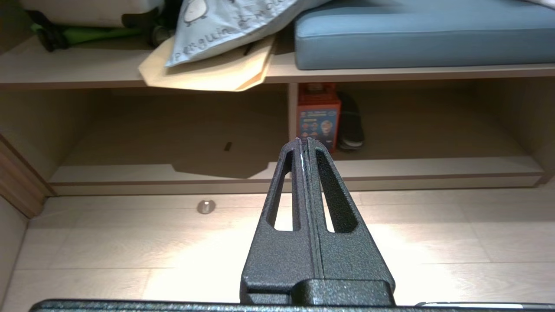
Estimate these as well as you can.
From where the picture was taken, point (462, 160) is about 928 millimetres away.
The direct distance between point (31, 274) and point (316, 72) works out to 939 millimetres.
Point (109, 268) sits 783 millimetres from the camera.
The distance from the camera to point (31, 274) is 777 millimetres.
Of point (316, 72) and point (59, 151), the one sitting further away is point (59, 151).
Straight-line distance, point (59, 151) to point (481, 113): 1538 millimetres.
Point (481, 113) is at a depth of 1082 millimetres.
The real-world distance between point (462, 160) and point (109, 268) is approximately 1128 millimetres.
